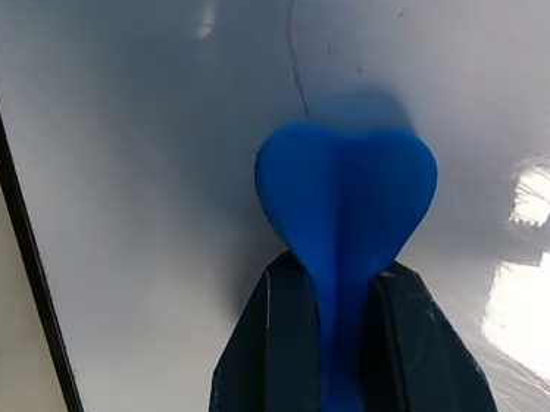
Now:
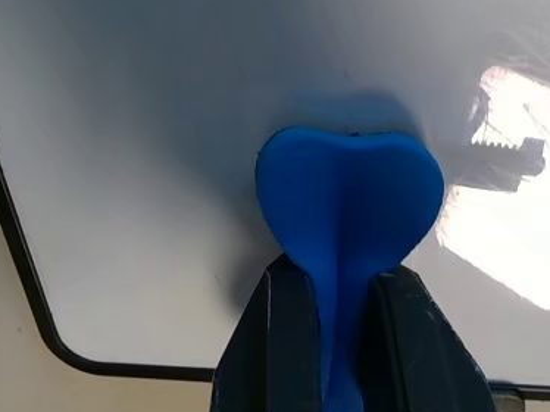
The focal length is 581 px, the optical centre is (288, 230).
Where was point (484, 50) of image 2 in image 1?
hidden
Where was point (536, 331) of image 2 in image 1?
out of view
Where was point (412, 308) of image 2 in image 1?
on the gripper
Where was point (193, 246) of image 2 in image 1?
out of view
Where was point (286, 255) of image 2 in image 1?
on the gripper
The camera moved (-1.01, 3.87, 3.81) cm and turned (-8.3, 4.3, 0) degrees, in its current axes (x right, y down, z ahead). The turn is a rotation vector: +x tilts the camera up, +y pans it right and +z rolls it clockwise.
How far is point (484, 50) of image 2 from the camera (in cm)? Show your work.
Same point in image 1: hidden, so can't triangulate
Estimated depth ~ 11.6 cm
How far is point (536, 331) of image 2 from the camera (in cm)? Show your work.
Same point in image 1: out of view, so can't triangulate
Estimated depth ~ 15.5 cm
